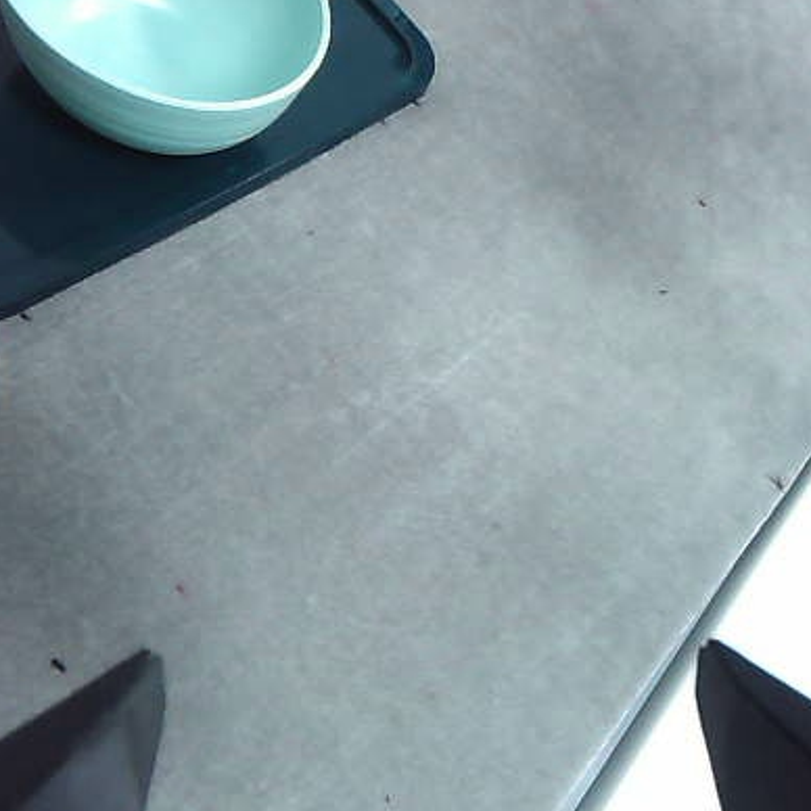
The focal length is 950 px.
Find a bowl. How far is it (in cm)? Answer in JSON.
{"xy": [159, 38], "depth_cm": 40.1}
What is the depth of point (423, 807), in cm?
31.7
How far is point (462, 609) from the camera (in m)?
0.353
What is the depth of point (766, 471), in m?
0.446
